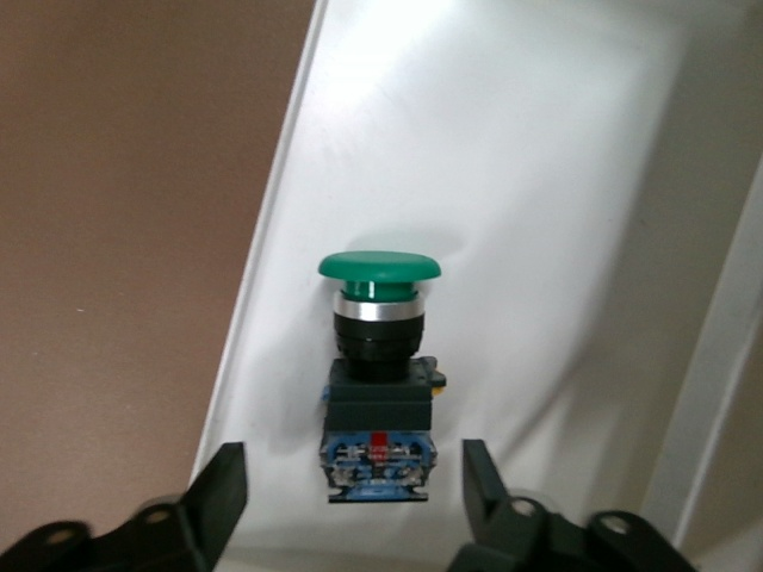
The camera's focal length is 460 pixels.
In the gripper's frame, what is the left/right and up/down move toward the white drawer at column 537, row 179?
Right: 8.7 centimetres, up: 10.5 centimetres.
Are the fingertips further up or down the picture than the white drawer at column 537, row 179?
Down.
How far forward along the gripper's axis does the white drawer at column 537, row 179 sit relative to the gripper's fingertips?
7.4 centimetres.
